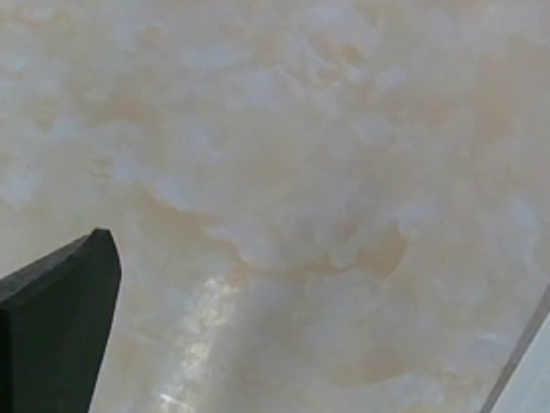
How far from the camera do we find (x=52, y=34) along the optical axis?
0.302 m

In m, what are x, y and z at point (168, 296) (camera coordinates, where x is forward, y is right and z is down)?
(0.286, -0.037, 0.031)

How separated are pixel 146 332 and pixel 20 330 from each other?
0.576 ft

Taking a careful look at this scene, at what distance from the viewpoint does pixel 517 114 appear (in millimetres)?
288

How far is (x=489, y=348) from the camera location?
0.910ft

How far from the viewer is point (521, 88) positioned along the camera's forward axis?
0.289 metres

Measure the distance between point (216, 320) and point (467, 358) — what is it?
0.090 meters

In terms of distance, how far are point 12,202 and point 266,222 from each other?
0.091m

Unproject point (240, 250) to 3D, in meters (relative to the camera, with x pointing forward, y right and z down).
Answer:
(0.287, -0.012, 0.015)

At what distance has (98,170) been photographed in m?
0.294

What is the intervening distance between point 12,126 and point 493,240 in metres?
0.182

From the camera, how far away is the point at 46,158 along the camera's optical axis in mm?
296

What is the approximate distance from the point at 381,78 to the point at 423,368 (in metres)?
0.107

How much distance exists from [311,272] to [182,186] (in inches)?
2.23

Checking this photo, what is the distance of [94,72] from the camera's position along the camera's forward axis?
299 millimetres

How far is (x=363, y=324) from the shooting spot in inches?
11.06

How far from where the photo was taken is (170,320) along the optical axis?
28.5 cm

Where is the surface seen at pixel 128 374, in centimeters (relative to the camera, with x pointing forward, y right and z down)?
(28.4, -5.0, 5.8)
